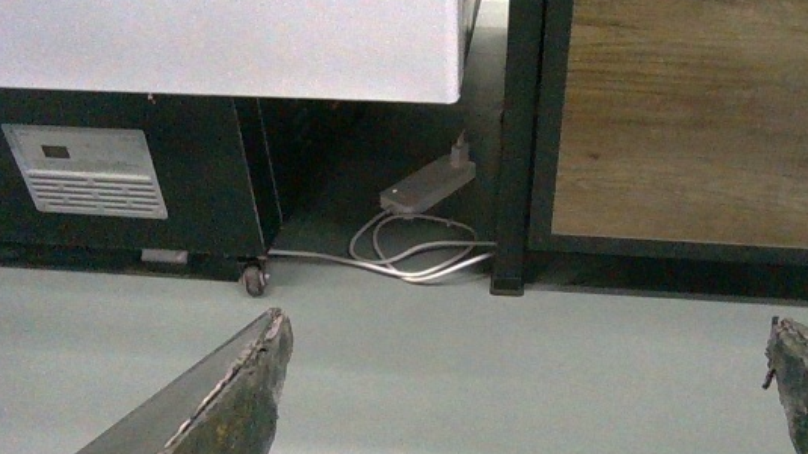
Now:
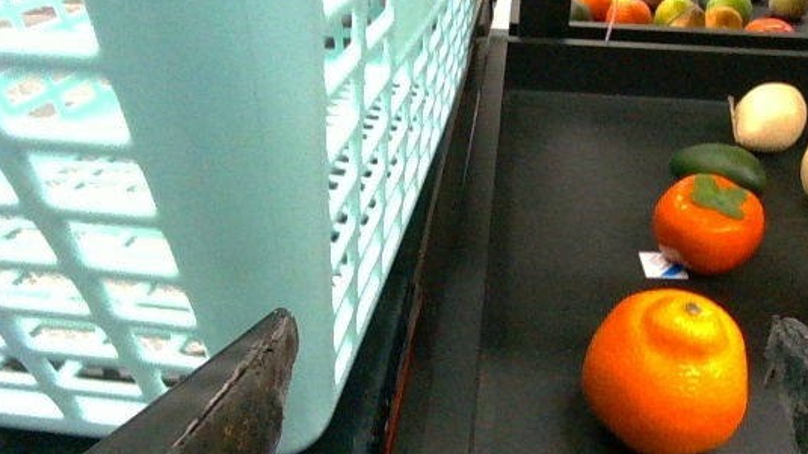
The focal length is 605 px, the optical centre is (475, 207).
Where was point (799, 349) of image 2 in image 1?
on the gripper
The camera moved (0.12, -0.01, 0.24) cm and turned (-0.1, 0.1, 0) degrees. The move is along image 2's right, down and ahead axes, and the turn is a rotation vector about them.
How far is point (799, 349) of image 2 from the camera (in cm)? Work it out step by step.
In image 1: it moves with the camera, so can't triangulate
Depth ≈ 9.1 cm
